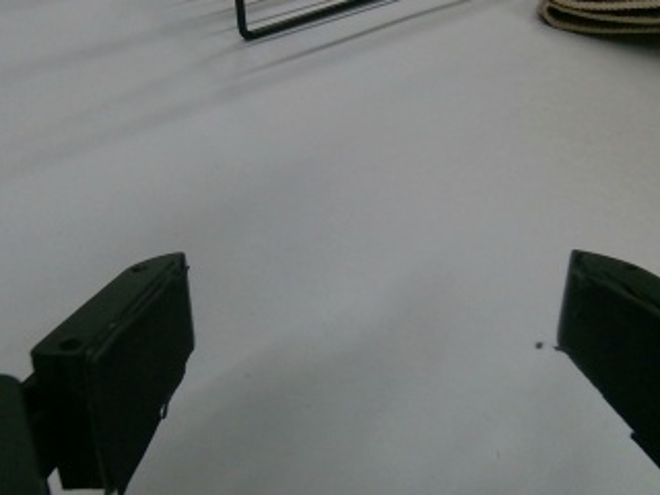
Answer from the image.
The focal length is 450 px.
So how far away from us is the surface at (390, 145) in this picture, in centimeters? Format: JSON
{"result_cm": 19.4}
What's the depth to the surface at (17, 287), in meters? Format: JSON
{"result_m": 0.140}
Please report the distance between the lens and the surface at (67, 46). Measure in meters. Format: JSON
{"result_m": 0.217}
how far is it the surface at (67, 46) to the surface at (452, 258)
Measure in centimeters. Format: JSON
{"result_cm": 20.9}
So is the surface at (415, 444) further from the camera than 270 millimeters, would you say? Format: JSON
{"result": false}
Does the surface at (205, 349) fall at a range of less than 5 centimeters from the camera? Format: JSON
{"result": false}
